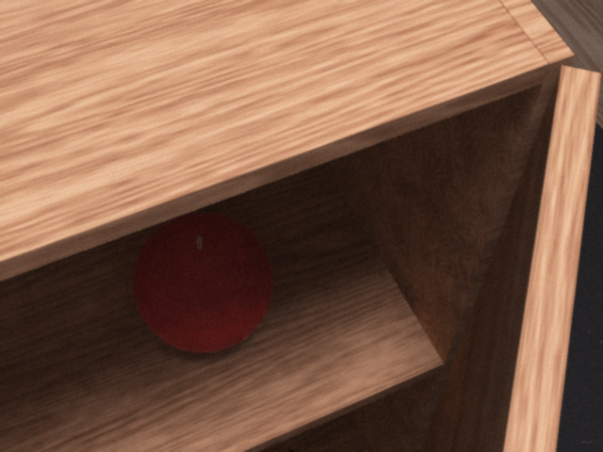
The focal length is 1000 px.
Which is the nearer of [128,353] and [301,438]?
[128,353]

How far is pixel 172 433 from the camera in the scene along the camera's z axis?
1.758 ft

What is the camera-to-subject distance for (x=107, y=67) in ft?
1.137

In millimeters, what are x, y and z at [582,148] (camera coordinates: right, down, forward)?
(94, -26, 334)

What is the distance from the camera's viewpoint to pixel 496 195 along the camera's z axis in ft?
1.405

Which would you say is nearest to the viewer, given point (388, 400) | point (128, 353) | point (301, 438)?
point (128, 353)

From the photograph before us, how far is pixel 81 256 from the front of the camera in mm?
593

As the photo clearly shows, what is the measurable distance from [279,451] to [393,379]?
0.261 m

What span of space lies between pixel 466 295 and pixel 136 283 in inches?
6.77

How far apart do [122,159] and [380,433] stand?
468 millimetres

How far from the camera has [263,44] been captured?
35.5 centimetres

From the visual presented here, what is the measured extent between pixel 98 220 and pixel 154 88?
0.183 ft

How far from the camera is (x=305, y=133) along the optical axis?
13.14 inches

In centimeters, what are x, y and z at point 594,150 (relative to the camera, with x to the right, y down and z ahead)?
(28.5, -7.4, 97.5)

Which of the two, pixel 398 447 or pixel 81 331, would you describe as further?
pixel 398 447

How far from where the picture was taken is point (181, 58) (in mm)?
350

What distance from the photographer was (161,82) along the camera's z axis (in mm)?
344

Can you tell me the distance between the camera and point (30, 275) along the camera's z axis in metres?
0.585

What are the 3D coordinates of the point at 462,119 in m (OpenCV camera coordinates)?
(0.069, -0.046, 0.433)

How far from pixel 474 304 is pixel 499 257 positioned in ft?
0.274

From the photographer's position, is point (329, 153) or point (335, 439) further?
point (335, 439)

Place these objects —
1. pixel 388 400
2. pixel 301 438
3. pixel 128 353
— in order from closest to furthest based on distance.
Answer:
pixel 128 353, pixel 388 400, pixel 301 438

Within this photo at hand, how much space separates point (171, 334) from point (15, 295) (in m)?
0.113
